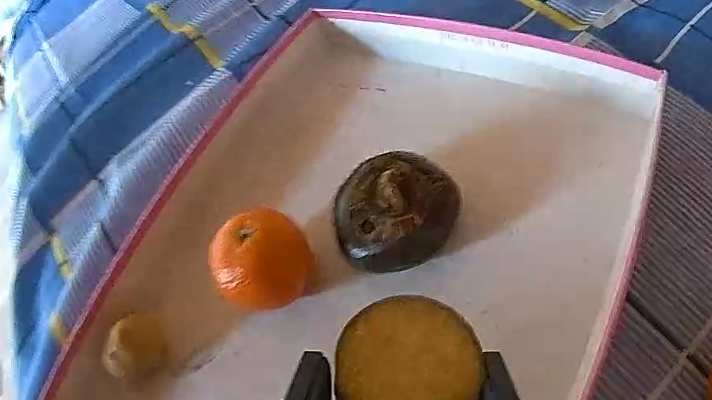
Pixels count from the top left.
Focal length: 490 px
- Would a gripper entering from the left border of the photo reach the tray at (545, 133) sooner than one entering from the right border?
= no
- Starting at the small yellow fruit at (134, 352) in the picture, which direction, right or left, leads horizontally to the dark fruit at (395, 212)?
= right
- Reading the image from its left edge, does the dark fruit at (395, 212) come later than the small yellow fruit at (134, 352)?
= yes
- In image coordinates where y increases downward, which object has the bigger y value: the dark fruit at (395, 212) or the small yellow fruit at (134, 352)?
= the small yellow fruit
